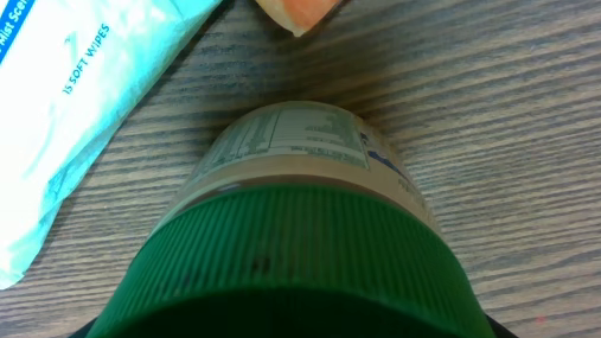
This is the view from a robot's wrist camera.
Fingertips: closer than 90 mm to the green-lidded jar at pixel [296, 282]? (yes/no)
yes
